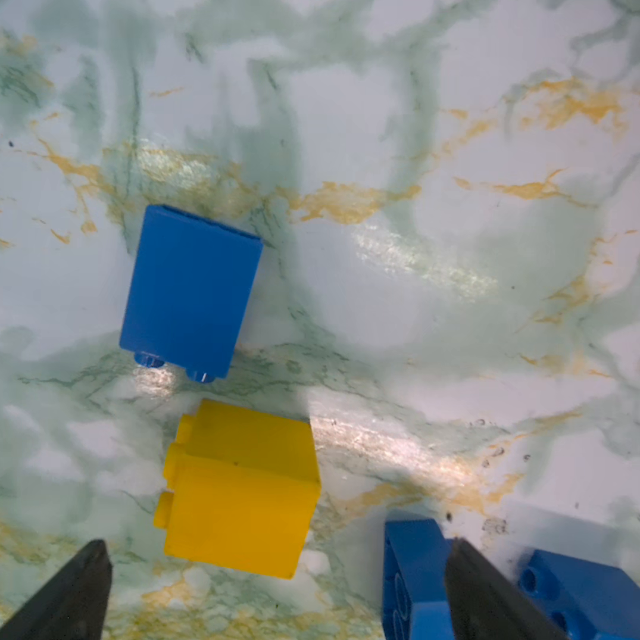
> If the square blue brick at pixel (606, 618) and the tipped blue brick at pixel (190, 290) were both pushed leftward across the camera's view, which of the square blue brick at pixel (606, 618) or the tipped blue brick at pixel (190, 290) would be in the lead?
A) the tipped blue brick
B) the square blue brick
A) the tipped blue brick
> Which edge should a side-to-side scan start from, right or left, if the square blue brick at pixel (606, 618) is meant to come ahead of the tipped blue brick at pixel (190, 290)?
A) right
B) left
A) right
